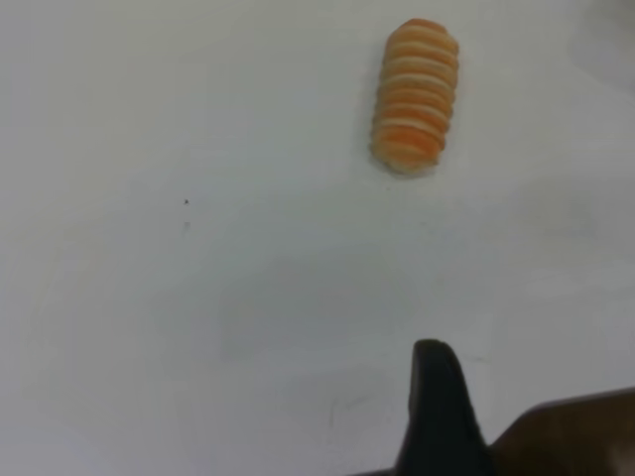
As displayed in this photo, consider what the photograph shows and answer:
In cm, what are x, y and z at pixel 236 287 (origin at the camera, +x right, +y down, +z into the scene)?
(-6.4, 3.1, 44.4)

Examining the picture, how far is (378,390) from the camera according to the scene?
40.0cm

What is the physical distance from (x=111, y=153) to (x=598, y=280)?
15.35 inches

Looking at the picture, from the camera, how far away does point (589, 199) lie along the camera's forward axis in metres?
0.468

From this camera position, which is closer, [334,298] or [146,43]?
[334,298]

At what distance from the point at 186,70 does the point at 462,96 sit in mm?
246

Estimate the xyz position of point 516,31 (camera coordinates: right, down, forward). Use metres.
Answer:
(0.173, -0.193, 0.554)

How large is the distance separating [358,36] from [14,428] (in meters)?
0.425

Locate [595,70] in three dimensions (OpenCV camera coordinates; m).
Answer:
(0.232, -0.149, 0.525)

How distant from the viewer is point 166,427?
394mm

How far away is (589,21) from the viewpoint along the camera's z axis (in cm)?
55.3

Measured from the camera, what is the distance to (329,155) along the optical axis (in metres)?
0.500

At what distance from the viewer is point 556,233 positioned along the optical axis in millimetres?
455

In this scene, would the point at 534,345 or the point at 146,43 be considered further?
the point at 146,43

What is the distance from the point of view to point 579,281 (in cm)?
43.5

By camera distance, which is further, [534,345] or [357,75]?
[357,75]

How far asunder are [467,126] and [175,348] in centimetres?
29.4

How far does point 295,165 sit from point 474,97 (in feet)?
0.546

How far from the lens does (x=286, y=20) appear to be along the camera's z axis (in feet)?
1.905

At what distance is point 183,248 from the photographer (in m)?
0.462

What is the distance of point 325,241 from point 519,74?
0.760ft
